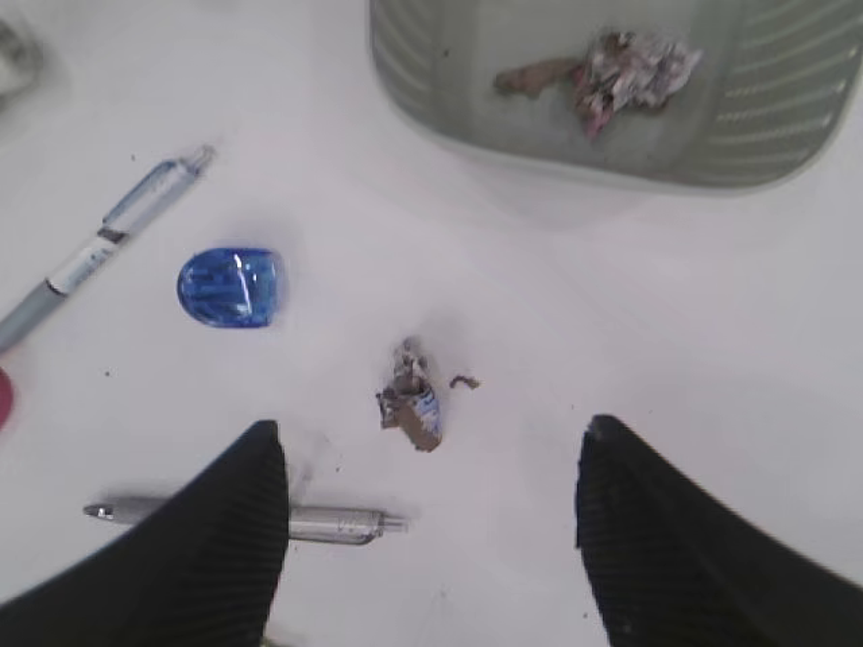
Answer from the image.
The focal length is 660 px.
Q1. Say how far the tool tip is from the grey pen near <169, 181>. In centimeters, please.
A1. Something like 22.6 cm.

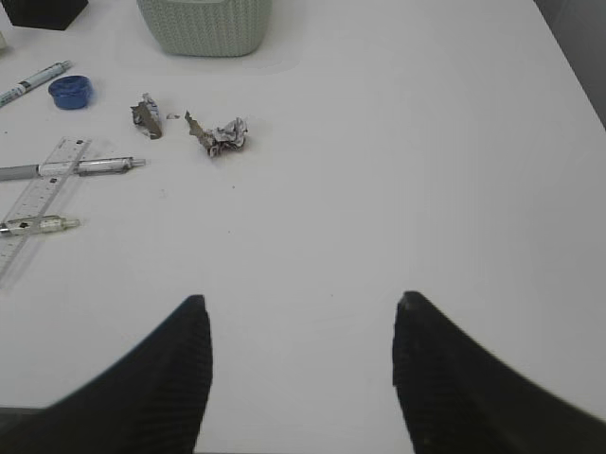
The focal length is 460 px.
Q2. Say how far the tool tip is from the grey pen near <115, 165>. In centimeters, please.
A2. Something like 37.3 cm.

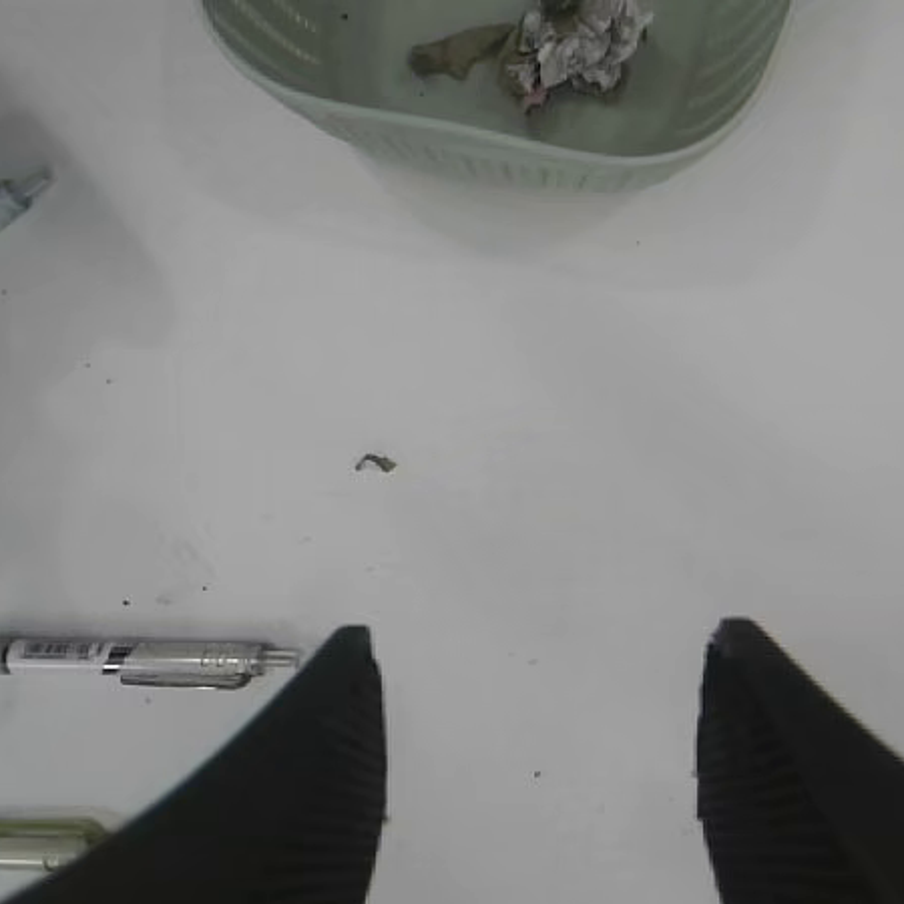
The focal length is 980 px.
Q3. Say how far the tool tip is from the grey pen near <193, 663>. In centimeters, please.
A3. Something like 24.5 cm.

